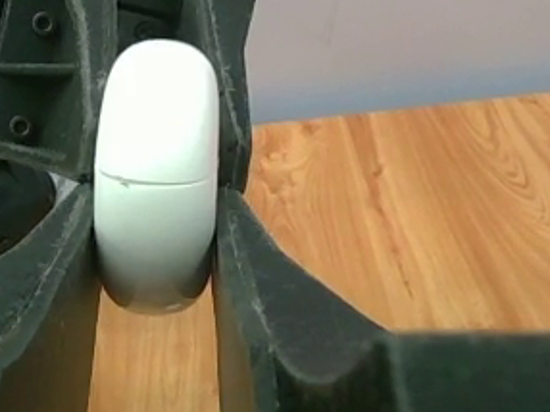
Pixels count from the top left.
Prompt: please estimate depth for point (56, 341)
(Unit: inches)
Response: 3.7

Prompt: Does point (497, 280) appear deeper in the image than point (158, 133)? Return a boolean.
Response: True

Prompt: Point (400, 54) vs point (224, 91): is the first one farther from the camera? Return a boolean.
Response: True

Prompt: What's the distance to point (68, 332) from the camera position, in inches?
Response: 4.0

